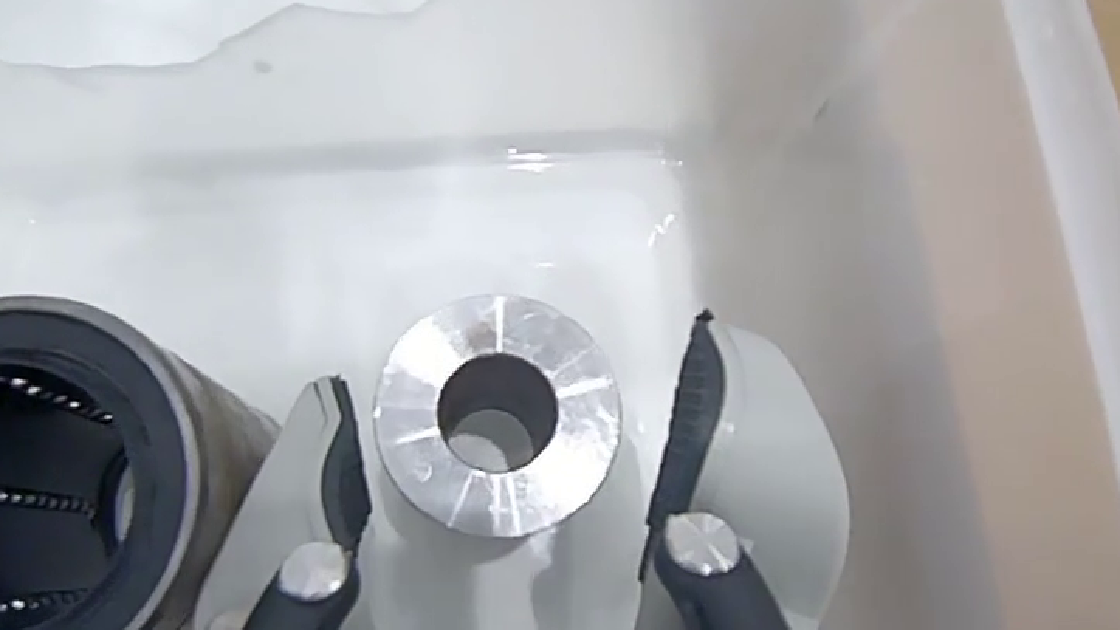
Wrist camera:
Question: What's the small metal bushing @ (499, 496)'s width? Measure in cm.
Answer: 3.8 cm

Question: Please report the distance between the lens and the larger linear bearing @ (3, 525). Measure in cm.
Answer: 11.3 cm

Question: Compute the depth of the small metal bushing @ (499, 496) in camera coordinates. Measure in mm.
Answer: 112 mm

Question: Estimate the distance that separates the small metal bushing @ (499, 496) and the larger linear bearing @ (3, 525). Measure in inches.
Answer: 3.0 in

